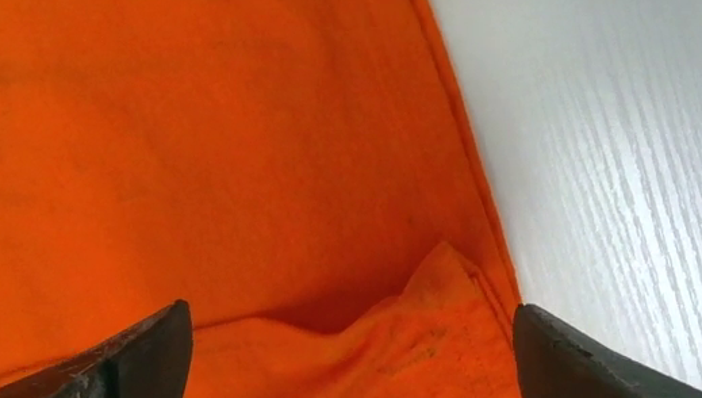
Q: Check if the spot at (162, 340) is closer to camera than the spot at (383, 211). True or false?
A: True.
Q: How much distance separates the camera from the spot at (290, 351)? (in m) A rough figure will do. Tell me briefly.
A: From the viewpoint of this photo, the spot at (290, 351) is 0.24m away.
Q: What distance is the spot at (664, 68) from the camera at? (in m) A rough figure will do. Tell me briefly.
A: Looking through the camera, the spot at (664, 68) is about 0.20m away.
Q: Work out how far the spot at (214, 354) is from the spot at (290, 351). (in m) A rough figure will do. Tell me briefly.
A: The direct distance between the spot at (214, 354) and the spot at (290, 351) works out to 0.03m.
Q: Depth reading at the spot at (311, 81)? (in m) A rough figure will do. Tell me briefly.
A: The camera is separated from the spot at (311, 81) by 0.23m.
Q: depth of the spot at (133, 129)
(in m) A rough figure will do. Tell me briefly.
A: The depth of the spot at (133, 129) is 0.25m.
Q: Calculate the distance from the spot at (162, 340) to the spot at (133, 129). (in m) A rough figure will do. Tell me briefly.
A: Measured point to point, the spot at (162, 340) and the spot at (133, 129) are 0.15m apart.
